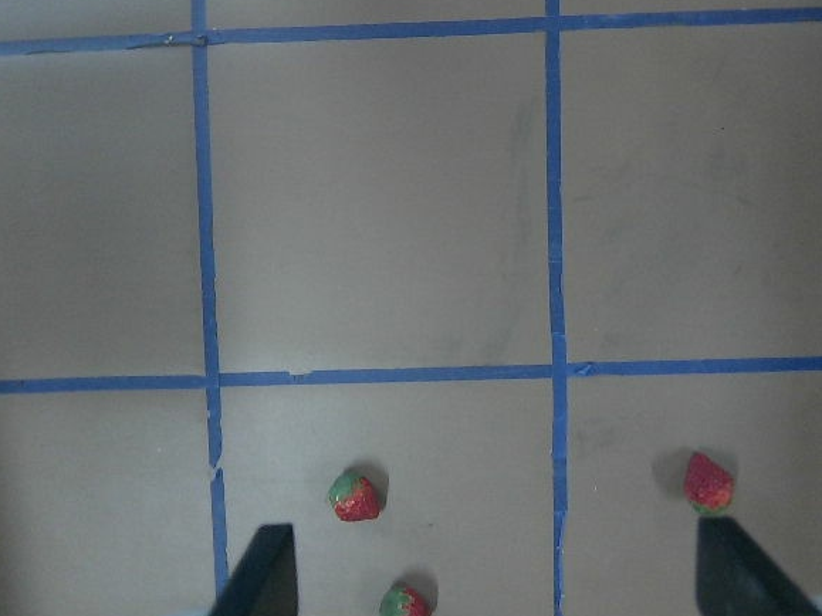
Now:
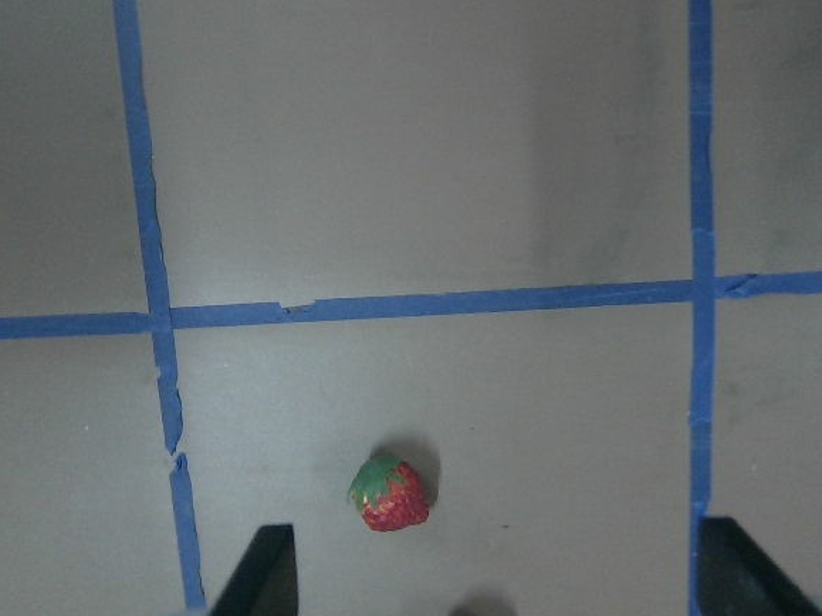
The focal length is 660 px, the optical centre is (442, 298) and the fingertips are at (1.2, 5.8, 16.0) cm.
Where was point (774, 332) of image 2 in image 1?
[605, 400]
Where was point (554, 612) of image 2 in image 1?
[463, 586]
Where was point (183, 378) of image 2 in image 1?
[224, 418]
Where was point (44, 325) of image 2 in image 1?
[139, 382]
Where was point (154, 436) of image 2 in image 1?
[202, 456]
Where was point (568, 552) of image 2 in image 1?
[472, 544]
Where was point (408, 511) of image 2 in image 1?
[365, 509]
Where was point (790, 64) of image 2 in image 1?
[609, 234]
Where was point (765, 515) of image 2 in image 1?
[604, 522]
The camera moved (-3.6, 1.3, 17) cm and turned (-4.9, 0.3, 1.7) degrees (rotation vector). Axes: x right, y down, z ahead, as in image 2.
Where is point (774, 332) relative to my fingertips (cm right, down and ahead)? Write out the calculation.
Match in image 1: (605, 400)
Lens distortion: small
Corrected for the turn = (605, 400) rotated by (4.9, -0.3, -1.7) degrees = (602, 338)
Disparity in x = 602 − 774 = -172 px
Pixels from centre = 602 − 442 = 160 px
Depth = (focal length × move right − pixels from centre × move ahead) ÷ disparity = (660 × (-3.6) − 160 × 17) ÷ (-172) = (-2376 − 2720) ÷ (-172) = -5096 ÷ (-172) = 29.6 cm
Right of the camera = (x − centre x) × depth ÷ focal length = (774 − 442) × 29.6 ÷ 660 = 14.9 cm
Down from the camera = (y − centre y) × depth ÷ focal length = (332 − 298) × 29.6 ÷ 660 = 1.5 cm
Offset = (right, down, depth) − fingertips = (14.9, 1.5, 29.6) − (1.2, 5.8, 16.0) = (13.7, -4.3, 13.6) cm
Would the fingertips close on that exact spot? no
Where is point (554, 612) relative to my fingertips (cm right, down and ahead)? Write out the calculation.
Match in image 1: (463, 586)
Lens distortion: small
Corrected for the turn = (463, 586) rotated by (4.9, -0.3, -1.7) degrees = (466, 520)
Disparity in y = 520 − 612 = -92 px
Pixels from centre = 520 − 298 = 222 px
Depth = (focal length × move down − pixels from centre × move ahead) ÷ disparity = (660 × 1.3 − 222 × 17) ÷ (-92) = (858 − 3774) ÷ (-92) = -2916 ÷ (-92) = 31.7 cm
Right of the camera = (x − centre x) × depth ÷ focal length = (554 − 442) × 31.7 ÷ 660 = 5.4 cm
Down from the camera = (y − centre y) × depth ÷ focal length = (612 − 298) × 31.7 ÷ 660 = 15.1 cm
Offset = (right, down, depth) − fingertips = (5.4, 15.1, 31.7) − (1.2, 5.8, 16.0) = (4.2, 9.3, 15.7) cm
Would the fingertips close on that exact spot? no
